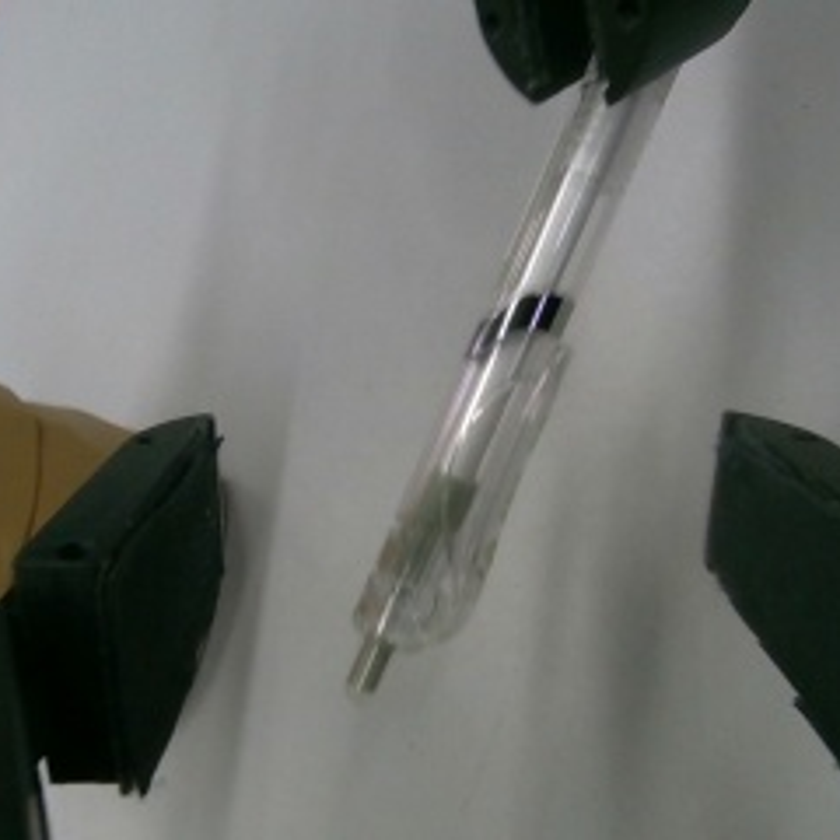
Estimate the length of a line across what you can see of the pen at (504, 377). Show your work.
True size ≈ 1.3 cm
Edges: (465, 361), (552, 398)
Size in the image = √((552 − 465)² + (398 − 361)²) = 95 px
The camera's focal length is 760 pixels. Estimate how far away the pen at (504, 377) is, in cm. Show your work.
Distance from the camera = focal length × true size / size in the image = 760 × 1.3 / 95 = 10.4 cm
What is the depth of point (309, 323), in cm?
21.1
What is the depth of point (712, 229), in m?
0.154
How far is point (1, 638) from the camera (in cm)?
6.3
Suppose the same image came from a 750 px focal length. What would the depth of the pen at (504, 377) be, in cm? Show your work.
Distance from the camera = focal length × true size / size in the image = 750 × 1.3 / 95 = 10.3 cm
